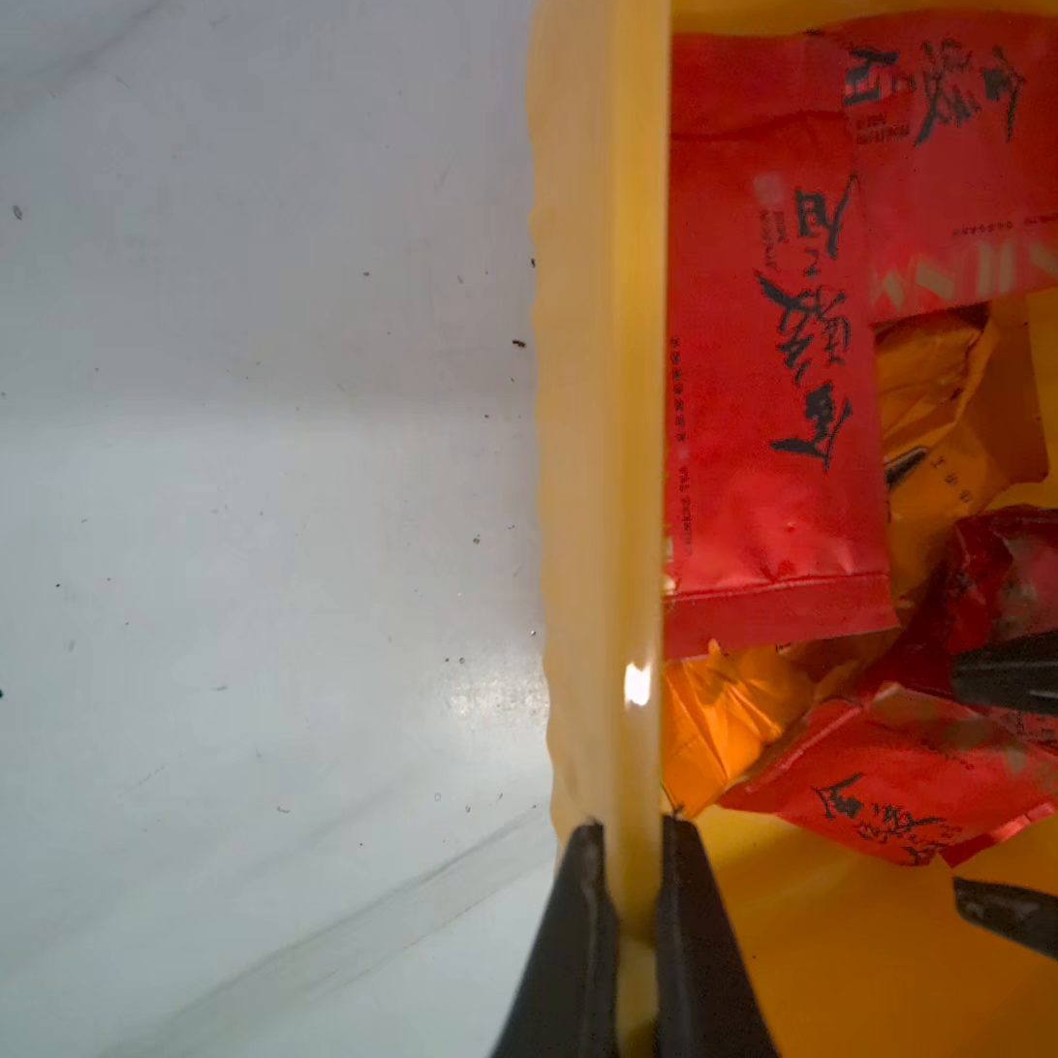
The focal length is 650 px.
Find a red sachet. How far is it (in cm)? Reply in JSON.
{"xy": [773, 410], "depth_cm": 13.0}
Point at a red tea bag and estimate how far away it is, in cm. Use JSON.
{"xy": [915, 777], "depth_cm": 15.3}
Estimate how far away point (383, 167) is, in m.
0.174
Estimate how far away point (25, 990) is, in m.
0.195
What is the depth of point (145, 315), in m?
0.170
